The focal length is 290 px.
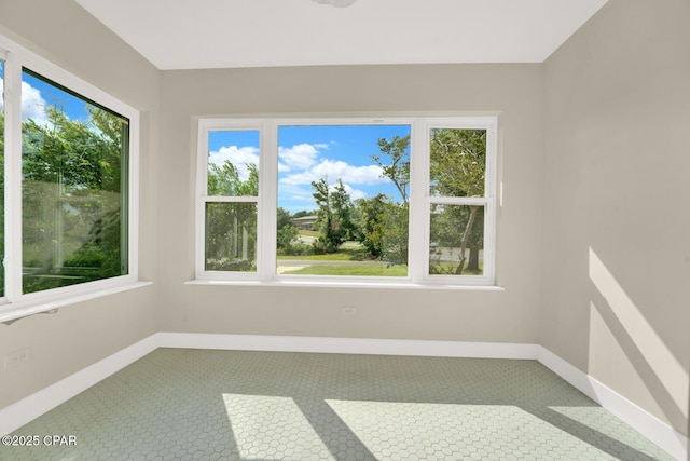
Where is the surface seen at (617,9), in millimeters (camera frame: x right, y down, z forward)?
(1897, -1540, 2037)

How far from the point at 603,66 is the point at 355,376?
3.05 metres

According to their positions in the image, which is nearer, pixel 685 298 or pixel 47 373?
pixel 685 298

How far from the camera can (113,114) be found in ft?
8.86

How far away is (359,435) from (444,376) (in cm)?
105

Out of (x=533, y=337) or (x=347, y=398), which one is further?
(x=533, y=337)

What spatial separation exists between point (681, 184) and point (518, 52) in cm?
174

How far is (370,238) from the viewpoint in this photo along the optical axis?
312cm

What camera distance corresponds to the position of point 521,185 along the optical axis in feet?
9.35

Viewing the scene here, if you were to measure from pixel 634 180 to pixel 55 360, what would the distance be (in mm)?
4076

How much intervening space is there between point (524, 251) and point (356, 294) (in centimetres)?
170

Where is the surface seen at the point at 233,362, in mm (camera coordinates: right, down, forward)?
(-1037, 1222, 2717)

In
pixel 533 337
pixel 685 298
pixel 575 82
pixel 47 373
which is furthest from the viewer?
pixel 533 337

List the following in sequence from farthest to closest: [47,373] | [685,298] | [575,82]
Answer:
[575,82] > [47,373] > [685,298]

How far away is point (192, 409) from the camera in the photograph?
2.00 metres

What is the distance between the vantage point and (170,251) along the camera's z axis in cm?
306

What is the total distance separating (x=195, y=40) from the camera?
256cm

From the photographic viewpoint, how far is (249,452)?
1.64m

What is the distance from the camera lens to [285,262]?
3170 mm

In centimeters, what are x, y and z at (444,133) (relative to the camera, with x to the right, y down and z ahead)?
(105, -102, 307)

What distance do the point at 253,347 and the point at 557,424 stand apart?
255cm

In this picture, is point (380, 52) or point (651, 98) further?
point (380, 52)

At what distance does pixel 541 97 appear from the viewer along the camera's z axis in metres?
2.83
